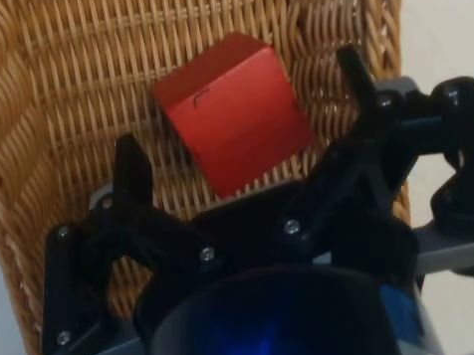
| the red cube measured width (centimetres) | 5 |
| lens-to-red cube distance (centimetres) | 25 |
